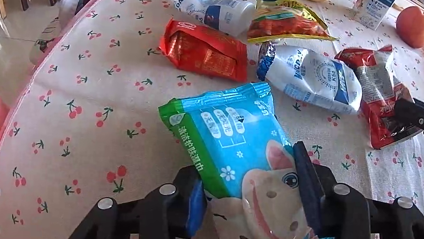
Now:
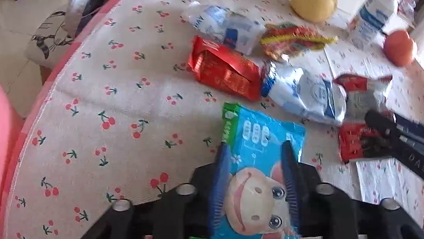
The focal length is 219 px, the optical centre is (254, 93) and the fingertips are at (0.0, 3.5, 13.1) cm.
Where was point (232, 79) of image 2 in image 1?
[214, 60]
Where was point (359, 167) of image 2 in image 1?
[369, 162]
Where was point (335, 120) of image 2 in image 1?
[349, 106]
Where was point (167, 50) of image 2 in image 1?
[144, 35]
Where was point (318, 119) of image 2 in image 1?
[327, 104]
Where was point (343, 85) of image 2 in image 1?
[348, 61]
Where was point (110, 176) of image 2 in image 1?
[70, 166]
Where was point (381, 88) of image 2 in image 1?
[387, 58]
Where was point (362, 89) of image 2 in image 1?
[371, 64]
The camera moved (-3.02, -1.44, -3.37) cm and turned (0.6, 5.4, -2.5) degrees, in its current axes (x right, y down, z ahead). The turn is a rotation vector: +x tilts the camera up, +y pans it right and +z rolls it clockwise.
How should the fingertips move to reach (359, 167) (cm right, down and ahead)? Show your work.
Same point in image 1: (369, 162)
Lens distortion: too large to triangulate
Estimated depth ~ 19.8 cm
Right of the camera ~ 10.8 cm
Down from the camera ~ 7.7 cm
Offset = (right, down, depth) - fingertips = (10.8, 7.7, 19.8) - (0.0, 3.5, 13.1) = (10.8, 4.2, 6.7) cm
If I closed now, would that point be between the fingertips? no
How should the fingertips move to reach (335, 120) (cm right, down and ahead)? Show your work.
Same point in image 1: (349, 106)
Lens distortion: too large to triangulate
Estimated depth ~ 20.2 cm
Right of the camera ~ 7.9 cm
Down from the camera ~ 2.7 cm
Offset = (right, down, depth) - fingertips = (7.9, 2.7, 20.2) - (0.0, 3.5, 13.1) = (7.9, -0.8, 7.1) cm
If I closed now, would that point be between the fingertips? no
